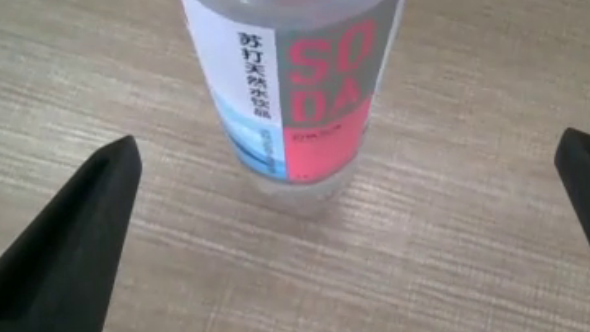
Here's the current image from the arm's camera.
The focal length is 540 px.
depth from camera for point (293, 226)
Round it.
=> approx. 0.24 m
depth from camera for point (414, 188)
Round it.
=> approx. 0.25 m
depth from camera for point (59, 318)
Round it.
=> approx. 0.08 m
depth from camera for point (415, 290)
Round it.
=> approx. 0.23 m
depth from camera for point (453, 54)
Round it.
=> approx. 0.27 m
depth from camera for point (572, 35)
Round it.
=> approx. 0.28 m
